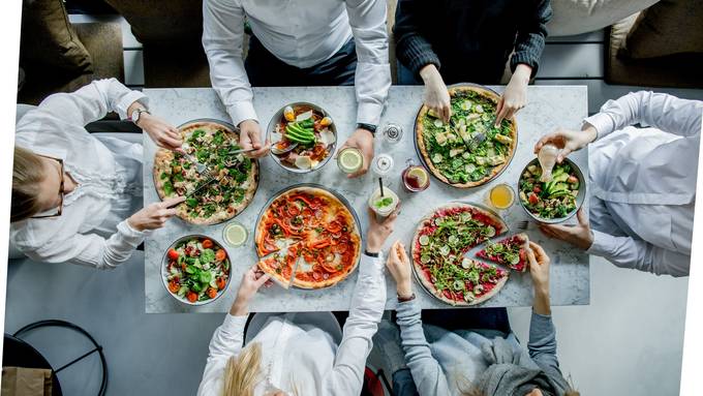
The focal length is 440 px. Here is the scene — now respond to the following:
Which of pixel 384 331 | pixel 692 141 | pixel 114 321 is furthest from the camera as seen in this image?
pixel 114 321

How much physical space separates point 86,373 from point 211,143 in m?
1.52

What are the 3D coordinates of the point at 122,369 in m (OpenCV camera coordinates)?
(-1.20, 0.90, 2.32)

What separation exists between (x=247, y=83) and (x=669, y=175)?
1.59 meters

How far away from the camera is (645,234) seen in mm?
1679

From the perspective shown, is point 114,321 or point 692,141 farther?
point 114,321

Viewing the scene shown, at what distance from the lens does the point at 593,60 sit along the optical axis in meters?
2.21

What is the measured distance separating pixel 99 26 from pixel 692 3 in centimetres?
252

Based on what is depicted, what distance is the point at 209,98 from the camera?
1.73m

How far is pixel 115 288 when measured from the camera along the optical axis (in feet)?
7.65

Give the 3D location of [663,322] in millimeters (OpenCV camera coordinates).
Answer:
(1500, 597, 2129)

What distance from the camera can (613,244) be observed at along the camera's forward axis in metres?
1.71

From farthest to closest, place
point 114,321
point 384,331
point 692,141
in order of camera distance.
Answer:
point 114,321, point 384,331, point 692,141

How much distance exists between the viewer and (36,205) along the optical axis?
147 cm

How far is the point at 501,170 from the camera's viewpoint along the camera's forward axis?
170 cm

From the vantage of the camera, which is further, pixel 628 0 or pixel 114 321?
pixel 114 321

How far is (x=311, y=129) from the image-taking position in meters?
1.70

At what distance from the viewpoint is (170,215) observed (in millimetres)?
1653

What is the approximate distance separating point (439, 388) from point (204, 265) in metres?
1.00

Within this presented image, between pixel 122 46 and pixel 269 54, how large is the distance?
76 centimetres

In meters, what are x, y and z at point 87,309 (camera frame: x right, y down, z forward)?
(-1.38, 0.58, 2.31)

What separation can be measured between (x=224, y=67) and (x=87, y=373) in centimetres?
179
